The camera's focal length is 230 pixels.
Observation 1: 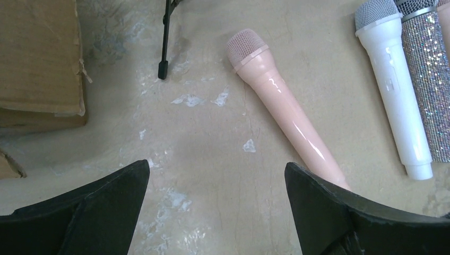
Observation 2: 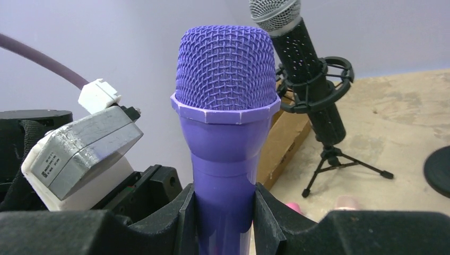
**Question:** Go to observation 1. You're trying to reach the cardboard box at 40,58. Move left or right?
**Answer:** Left.

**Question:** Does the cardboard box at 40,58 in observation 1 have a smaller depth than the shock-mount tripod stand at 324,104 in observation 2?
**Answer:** Yes.

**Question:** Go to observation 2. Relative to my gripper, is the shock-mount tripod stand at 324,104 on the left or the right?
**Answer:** Right.

